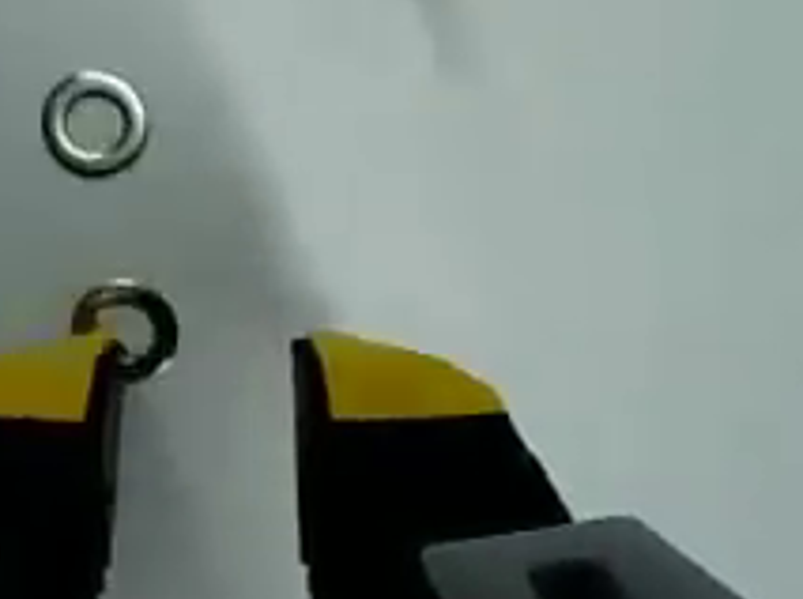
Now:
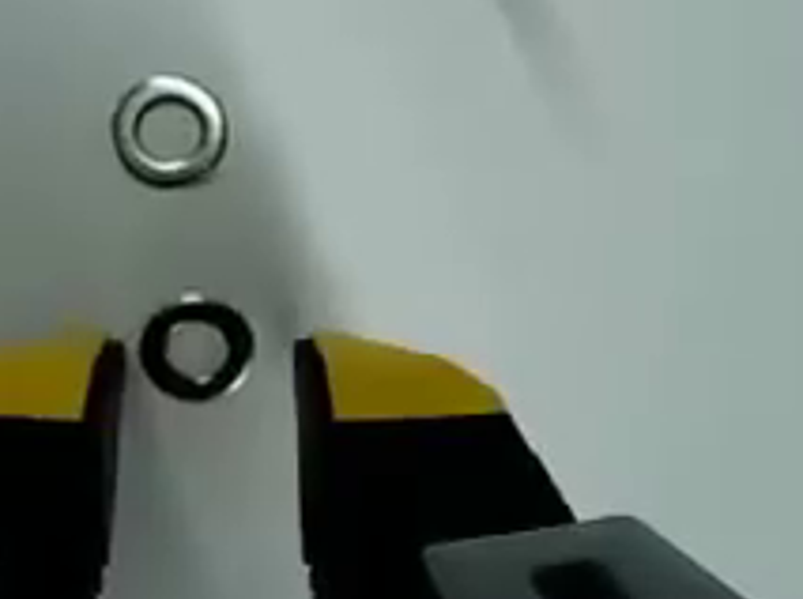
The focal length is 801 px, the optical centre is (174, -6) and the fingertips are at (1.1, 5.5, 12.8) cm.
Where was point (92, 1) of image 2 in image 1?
out of view
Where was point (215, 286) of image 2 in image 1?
[143, 273]
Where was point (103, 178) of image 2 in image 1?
[36, 169]
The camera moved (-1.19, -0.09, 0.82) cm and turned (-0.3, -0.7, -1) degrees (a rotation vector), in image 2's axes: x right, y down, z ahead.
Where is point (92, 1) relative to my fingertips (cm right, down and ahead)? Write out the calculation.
Same point in image 1: out of view, so can't triangulate
Estimated depth ≈ 14.0 cm
Right of the camera = (x - centre x) · depth / focal length = (92 - 174) · 14.0 / 801 = -1.4 cm
Down from the camera = (y - centre y) · depth / focal length = (1 - (-6)) · 14.0 / 801 = 0.1 cm
Offset = (right, down, depth) - fingertips = (-1.4, 0.1, 14.0) - (1.1, 5.5, 12.8) = (-2.5, -5.4, 1.2) cm
Between the fingers? no
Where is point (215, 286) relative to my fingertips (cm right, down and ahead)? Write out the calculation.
Same point in image 1: (143, 273)
Lens distortion: small
Without the rotation = (143, 273) rotated by (0.3, 0.7, 1) degrees = (148, 268)
Parallax in x = 148 - 215 = -67 px
Pixels from centre = 148 - 174 = -26 px
Depth = (focal length · move right - pixels from centre · move ahead) / parallax = (801 · (-1.19) - (-26) · 0.82) / (-67) = (-953.19 - (-21.32)) / (-67) = -931.87 / (-67) = 13.9 cm
Right of the camera ≈ 0.8 cm
Down from the camera ≈ 5.3 cm
Offset = (right, down, depth) - fingertips = (0.8, 5.3, 13.9) - (1.1, 5.5, 12.8) = (-0.3, -0.2, 1.1) cm
Between the fingers? maybe
